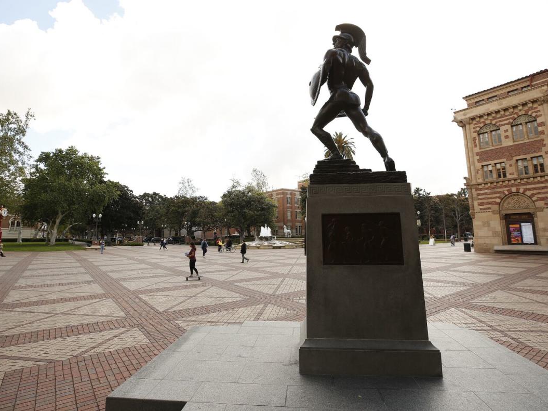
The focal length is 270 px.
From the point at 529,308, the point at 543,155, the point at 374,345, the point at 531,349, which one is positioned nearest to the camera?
the point at 374,345

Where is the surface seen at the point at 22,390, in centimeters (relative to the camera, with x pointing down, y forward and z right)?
(236, 331, -320)

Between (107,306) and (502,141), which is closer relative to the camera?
(107,306)

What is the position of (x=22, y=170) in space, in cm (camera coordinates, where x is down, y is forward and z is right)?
(-420, 3162, -3057)

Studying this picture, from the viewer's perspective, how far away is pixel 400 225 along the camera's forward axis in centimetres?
358

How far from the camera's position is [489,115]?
25095 millimetres

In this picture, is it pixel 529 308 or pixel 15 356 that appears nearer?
pixel 15 356

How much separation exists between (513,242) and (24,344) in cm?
3090

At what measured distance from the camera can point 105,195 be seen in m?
39.4

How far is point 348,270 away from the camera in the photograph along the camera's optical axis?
3.45 metres

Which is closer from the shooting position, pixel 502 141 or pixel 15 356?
pixel 15 356

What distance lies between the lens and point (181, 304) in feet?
24.9

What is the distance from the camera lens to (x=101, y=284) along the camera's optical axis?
1052 centimetres

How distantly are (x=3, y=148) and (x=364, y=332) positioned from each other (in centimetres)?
4198

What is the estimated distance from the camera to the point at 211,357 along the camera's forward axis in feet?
11.9

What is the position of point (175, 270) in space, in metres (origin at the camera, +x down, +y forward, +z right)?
(3.58, 14.62, -5.41)

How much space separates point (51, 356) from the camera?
4284 mm

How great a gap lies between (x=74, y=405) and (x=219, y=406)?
1938 millimetres

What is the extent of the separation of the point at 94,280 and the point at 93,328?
7172 millimetres

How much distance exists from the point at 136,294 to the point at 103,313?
2144mm

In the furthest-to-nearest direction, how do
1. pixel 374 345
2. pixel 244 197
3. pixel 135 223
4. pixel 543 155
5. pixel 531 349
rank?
pixel 135 223 > pixel 244 197 > pixel 543 155 > pixel 531 349 > pixel 374 345

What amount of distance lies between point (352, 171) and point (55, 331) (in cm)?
658

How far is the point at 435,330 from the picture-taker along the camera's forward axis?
4.93 metres
